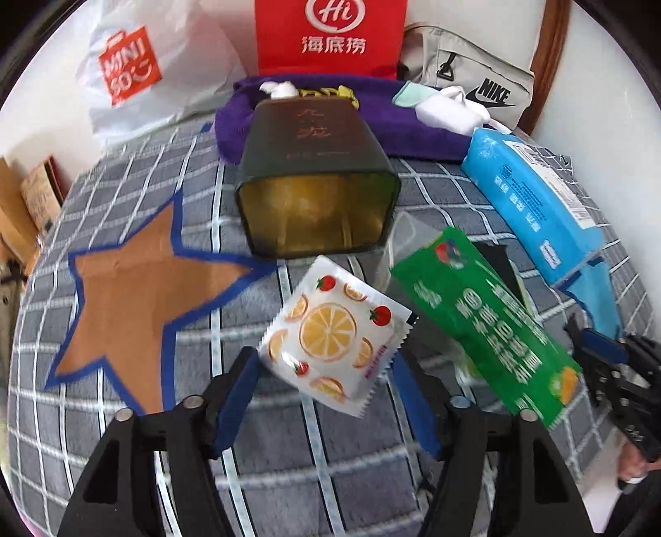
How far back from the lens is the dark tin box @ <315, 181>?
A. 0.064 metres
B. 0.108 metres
B.
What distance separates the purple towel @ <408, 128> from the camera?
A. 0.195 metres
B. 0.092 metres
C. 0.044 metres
A.
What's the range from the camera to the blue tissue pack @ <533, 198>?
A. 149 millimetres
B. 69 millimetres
A.
